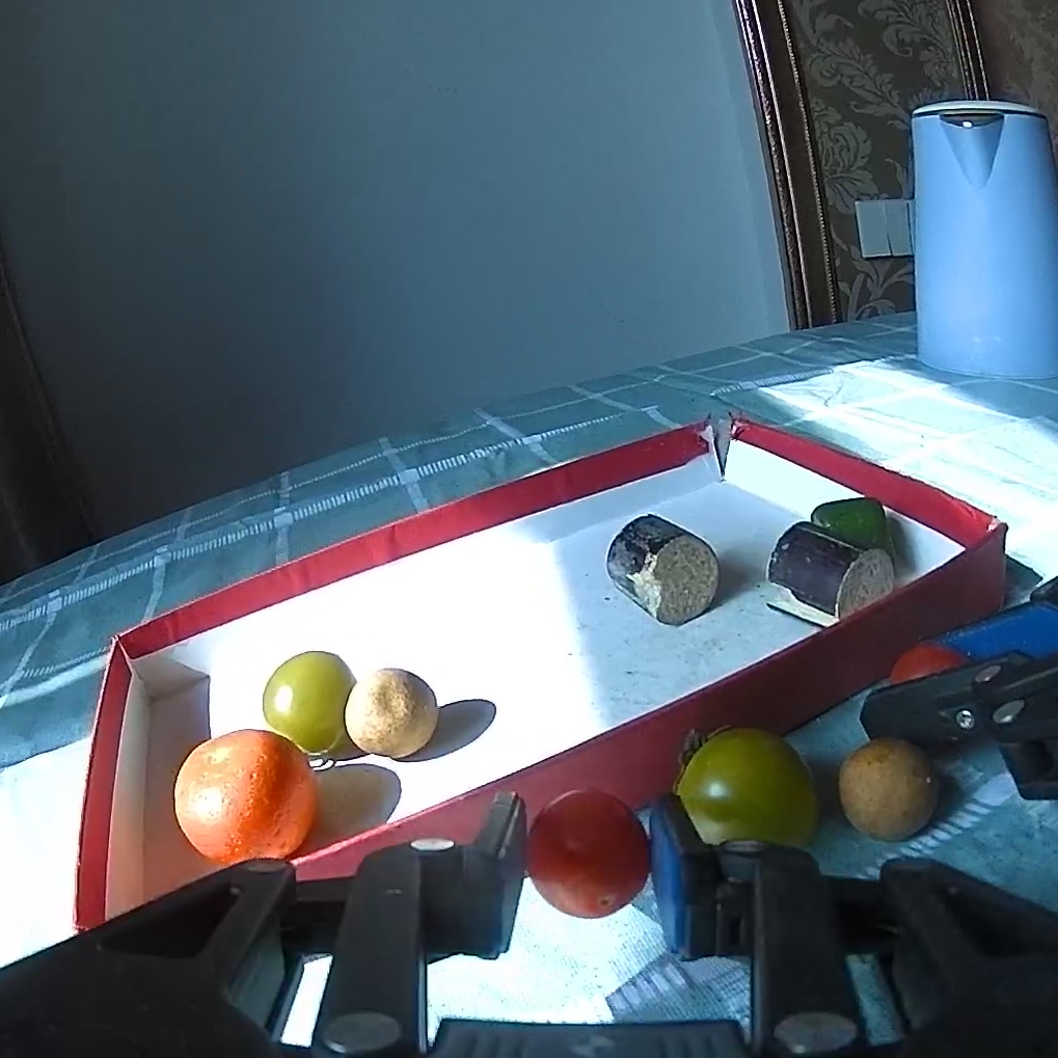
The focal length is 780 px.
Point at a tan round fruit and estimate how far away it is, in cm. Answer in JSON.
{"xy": [885, 782], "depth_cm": 17.6}
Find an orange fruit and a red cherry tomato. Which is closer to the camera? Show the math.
Orange fruit: at (245, 796), depth ≈ 19.5 cm
Red cherry tomato: at (586, 847), depth ≈ 14.1 cm
Compare the depths: 14.1 < 19.5
Closer: red cherry tomato
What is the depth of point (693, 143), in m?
1.01
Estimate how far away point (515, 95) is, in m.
0.96
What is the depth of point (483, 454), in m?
0.52
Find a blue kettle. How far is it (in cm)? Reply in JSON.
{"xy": [995, 290], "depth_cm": 51.3}
